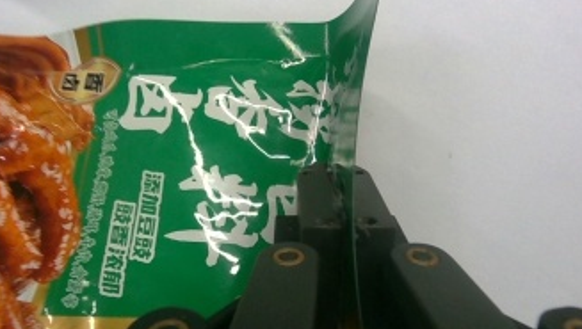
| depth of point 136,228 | 126mm |
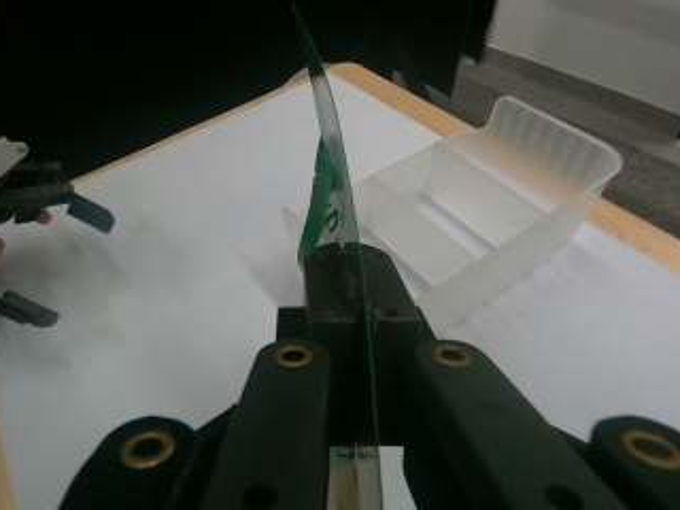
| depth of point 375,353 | 80mm |
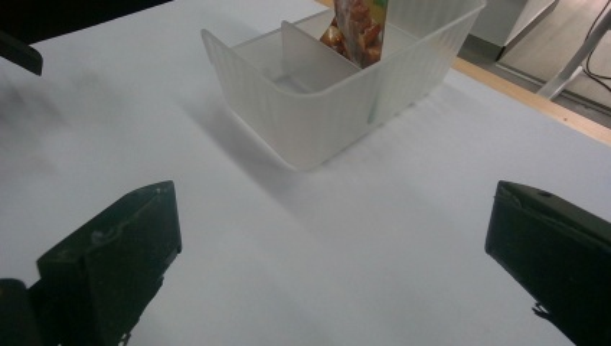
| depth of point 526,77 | 1472mm |
